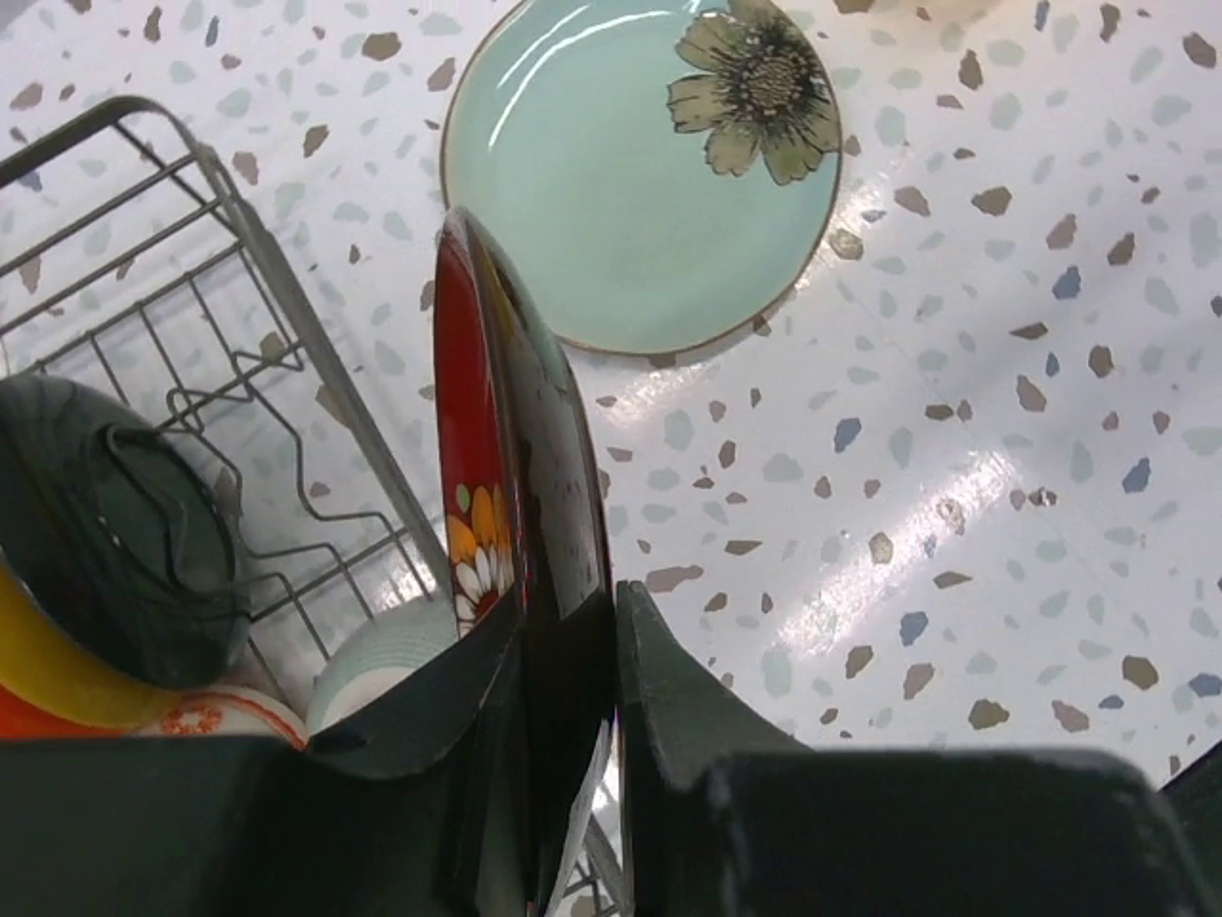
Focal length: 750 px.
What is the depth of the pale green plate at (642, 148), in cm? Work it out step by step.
Physical size ≈ 19.5 cm
Edges: (443, 177), (837, 177)
Size in the image = 837 - 443 = 394 px
Distance = focal length · physical size / size in the image = 750 · 19.5 / 394 = 37.1 cm
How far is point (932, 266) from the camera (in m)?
0.379
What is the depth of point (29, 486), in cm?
26.4
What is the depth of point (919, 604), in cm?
37.4
